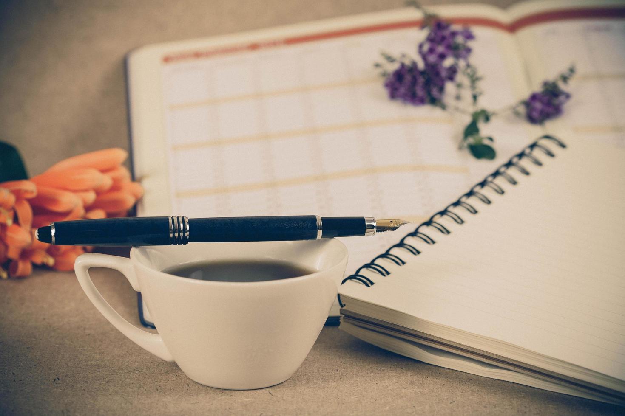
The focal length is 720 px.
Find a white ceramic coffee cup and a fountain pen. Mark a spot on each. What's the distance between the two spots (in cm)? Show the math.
White ceramic coffee cup: at (227, 308), depth ≈ 25.7 cm
Fountain pen: at (208, 230), depth ≈ 28.0 cm
Gap across the image ≈ 2.9 cm
Depth gap = 28.0 - 25.7 = 2.3 cm
Total distance = √(gap across the image² + depth gap²) = √(2.9² + 2.3²) = 3.7 cm
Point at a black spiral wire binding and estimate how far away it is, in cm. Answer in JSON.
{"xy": [453, 215], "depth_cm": 36.3}
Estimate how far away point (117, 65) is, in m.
0.51
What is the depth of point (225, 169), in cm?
43.8
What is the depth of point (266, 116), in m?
0.46
